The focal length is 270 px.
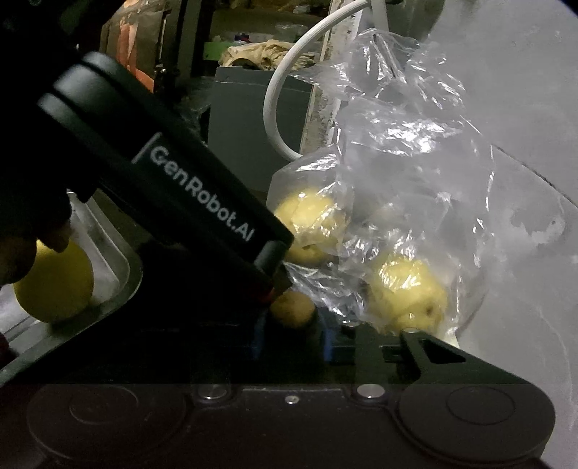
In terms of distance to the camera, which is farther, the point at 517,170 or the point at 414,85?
the point at 414,85

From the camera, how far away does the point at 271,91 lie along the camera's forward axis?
34.4cm

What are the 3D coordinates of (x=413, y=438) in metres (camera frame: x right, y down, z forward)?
(0.023, 0.036, 0.038)

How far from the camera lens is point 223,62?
3.681 ft

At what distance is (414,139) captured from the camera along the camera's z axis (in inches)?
4.79

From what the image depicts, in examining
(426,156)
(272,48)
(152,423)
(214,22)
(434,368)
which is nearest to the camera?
(152,423)

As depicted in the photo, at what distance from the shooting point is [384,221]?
158 millimetres

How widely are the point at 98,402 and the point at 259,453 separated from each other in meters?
0.038

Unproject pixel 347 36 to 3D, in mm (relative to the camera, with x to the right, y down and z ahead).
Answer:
(103, -392, 378)

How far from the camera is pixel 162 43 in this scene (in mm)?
958

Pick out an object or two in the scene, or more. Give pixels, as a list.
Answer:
- small yellow fruit [292, 308]

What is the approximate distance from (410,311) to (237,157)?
0.920m

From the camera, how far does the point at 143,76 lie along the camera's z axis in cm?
108.3

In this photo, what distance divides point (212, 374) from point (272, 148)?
0.933m

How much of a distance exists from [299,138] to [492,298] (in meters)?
0.863

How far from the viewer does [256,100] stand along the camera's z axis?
0.808m

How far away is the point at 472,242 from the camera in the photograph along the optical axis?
13.9 centimetres

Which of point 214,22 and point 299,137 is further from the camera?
point 214,22
